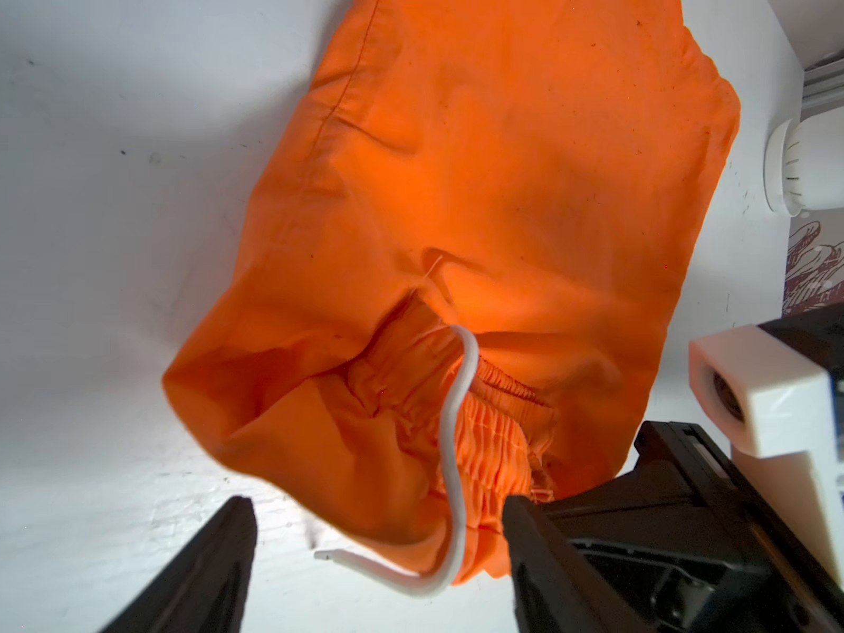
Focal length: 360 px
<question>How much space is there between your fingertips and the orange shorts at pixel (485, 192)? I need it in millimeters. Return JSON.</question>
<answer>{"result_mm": 160}</answer>
